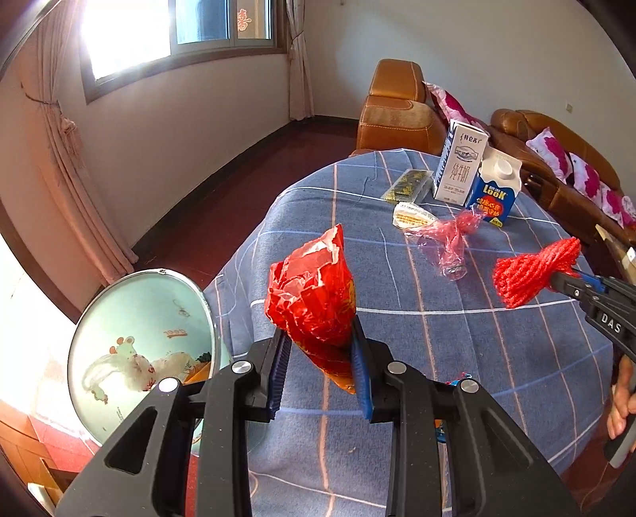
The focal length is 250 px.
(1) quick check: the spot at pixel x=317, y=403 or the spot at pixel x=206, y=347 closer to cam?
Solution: Closer: the spot at pixel x=317, y=403
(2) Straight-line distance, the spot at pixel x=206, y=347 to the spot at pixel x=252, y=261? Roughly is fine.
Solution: It's about 192 millimetres.
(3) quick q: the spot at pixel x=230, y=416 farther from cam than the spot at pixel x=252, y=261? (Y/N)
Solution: N
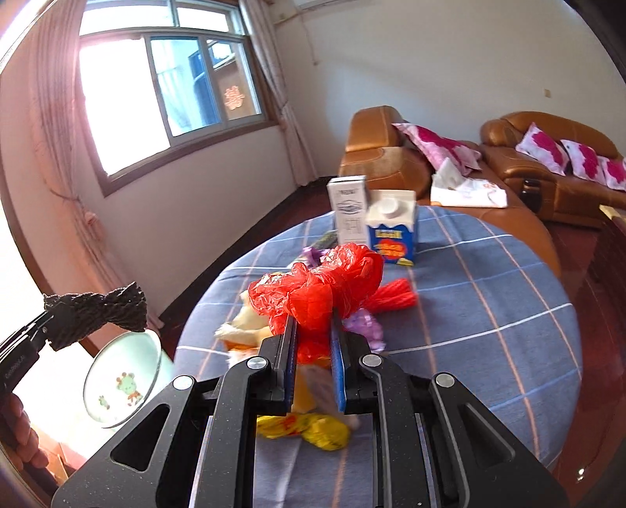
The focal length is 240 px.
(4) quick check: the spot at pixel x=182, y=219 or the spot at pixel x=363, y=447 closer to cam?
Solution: Closer: the spot at pixel x=363, y=447
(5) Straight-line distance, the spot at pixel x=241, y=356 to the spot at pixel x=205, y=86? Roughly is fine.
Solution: It's about 2041 millimetres.
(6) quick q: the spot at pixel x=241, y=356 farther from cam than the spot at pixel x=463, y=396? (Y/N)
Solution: Y
